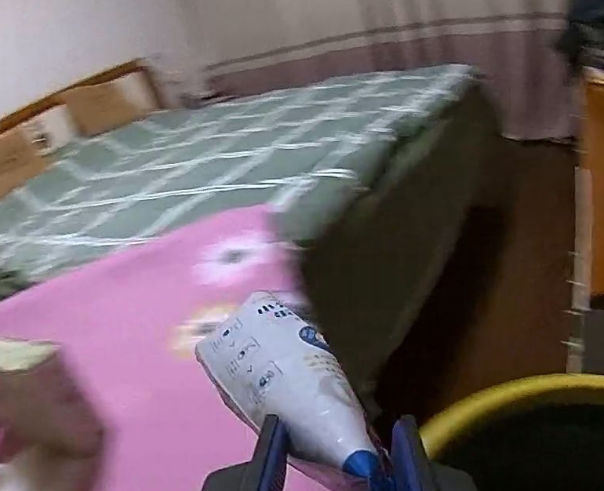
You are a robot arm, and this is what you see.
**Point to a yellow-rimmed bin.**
[602, 403]

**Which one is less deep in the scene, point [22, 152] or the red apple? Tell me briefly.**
The camera can't see the red apple from here.

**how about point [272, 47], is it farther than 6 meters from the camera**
No.

